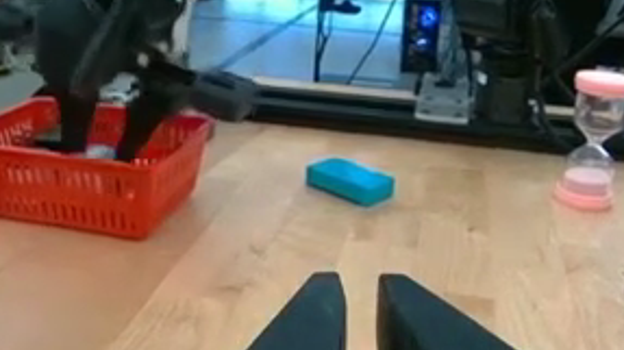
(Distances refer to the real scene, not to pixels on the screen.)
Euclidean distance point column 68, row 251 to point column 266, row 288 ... 5.1 inches
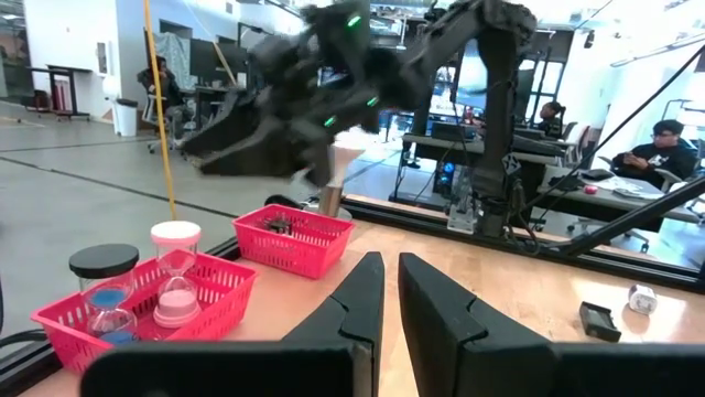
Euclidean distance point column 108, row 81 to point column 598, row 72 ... 241.0 inches
